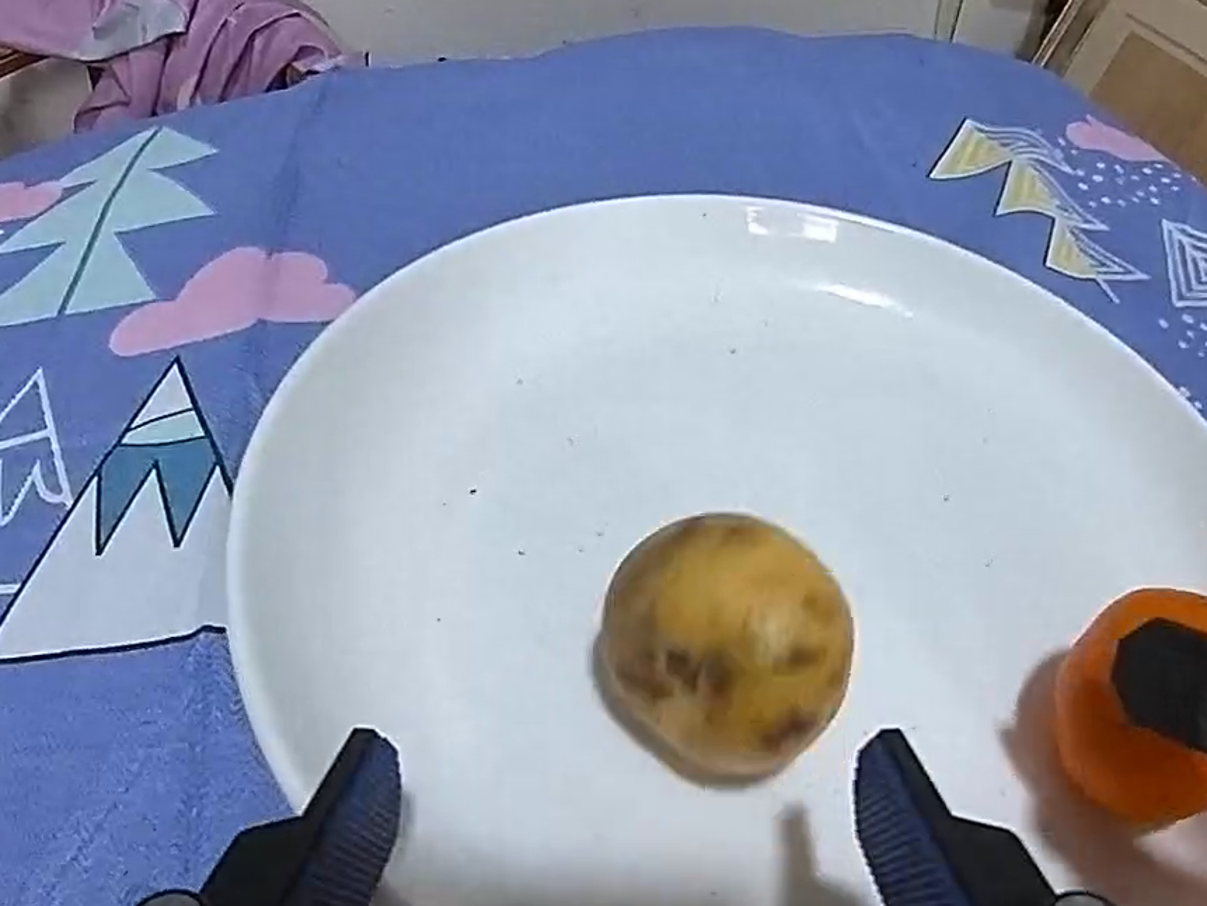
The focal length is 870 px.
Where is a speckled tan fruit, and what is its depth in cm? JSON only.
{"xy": [726, 636], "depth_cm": 13.6}
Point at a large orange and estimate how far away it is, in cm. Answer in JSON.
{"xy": [1140, 774], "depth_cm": 13.7}
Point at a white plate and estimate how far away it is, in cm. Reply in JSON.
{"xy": [564, 382], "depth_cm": 23.4}
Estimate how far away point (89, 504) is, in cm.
20.9
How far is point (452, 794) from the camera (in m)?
0.151
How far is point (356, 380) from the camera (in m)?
0.199
